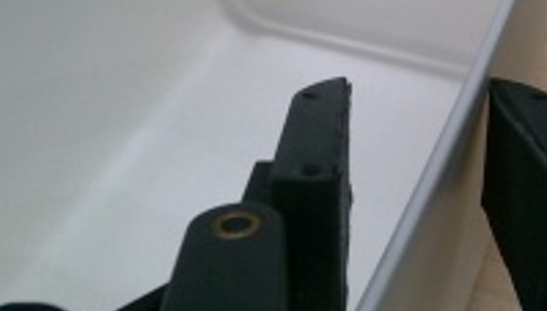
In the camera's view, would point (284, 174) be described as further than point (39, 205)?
No

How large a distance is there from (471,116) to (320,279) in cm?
3.2

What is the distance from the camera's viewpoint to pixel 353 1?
0.909ft

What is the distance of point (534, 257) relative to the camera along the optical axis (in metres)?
0.08

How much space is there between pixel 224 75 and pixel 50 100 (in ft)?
0.26

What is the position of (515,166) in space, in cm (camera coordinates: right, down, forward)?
(3.5, 0.2, 8.3)

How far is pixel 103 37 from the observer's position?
0.851ft

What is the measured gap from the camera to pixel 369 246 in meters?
0.23

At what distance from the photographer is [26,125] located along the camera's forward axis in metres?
0.24

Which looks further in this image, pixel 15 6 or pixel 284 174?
pixel 15 6

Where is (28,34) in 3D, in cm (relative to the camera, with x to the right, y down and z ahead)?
(-8.9, -4.5, 23.3)

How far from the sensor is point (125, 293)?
0.24 m

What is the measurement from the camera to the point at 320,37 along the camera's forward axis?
296 millimetres

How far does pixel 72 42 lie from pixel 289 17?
105 mm

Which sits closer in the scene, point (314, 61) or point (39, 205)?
point (39, 205)

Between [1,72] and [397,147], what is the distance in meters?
0.15

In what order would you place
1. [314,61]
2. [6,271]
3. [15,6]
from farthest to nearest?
[314,61]
[6,271]
[15,6]

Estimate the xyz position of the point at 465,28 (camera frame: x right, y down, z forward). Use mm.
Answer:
(86, -56, 253)

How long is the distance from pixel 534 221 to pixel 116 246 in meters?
0.20

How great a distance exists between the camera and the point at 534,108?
8.4cm

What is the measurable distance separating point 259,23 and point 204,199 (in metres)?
0.10

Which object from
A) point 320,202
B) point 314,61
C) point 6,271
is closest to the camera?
point 320,202

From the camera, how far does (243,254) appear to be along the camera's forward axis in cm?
6.7
